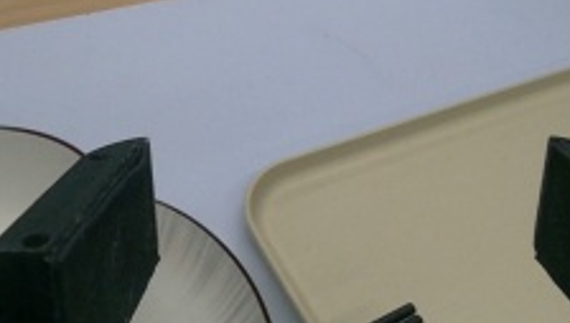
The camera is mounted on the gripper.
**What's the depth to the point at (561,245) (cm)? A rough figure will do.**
9 cm

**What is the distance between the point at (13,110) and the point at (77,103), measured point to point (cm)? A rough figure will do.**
4 cm

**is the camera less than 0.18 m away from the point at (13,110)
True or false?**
false

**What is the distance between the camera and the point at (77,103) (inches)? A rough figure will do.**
13 in

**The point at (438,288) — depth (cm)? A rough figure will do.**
25 cm

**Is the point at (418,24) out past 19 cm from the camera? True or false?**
true

